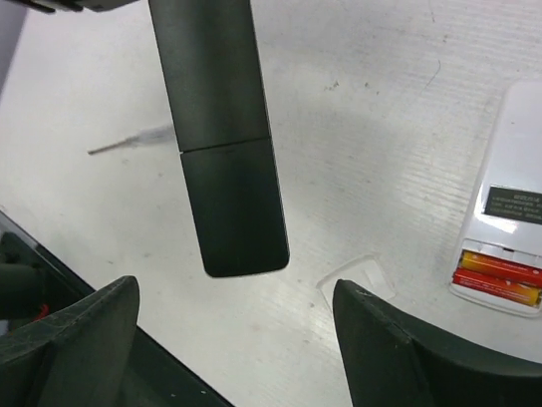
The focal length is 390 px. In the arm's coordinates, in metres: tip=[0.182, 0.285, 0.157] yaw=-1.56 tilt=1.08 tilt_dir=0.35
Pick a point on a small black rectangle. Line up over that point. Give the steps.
Small black rectangle: at (528, 206)
Going straight down, the gripper lands at: (352, 286)
Error right in the image ≈ 0.105 m
Error up in the image ≈ 0.044 m
Image right, in the arm's axes = (cos(yaw), sin(yaw)) = (cos(-1.56), sin(-1.56)) = (0.011, -1.000)
Image up, in the arm's axes = (-sin(yaw), cos(yaw)) = (1.000, 0.011)
Move = error right × image right + error up × image up = 0.105 × (0.011, -1.000) + 0.044 × (1.000, 0.011) = (0.045, -0.105) m
New position = tip + move = (0.182, 0.285) + (0.045, -0.105) = (0.227, 0.180) m
Length of the move = √(0.045² + (-0.105)²) = 0.114 m
Lined up before the move (within 0.02 m)? 0.114 ≥ 0.02, so no
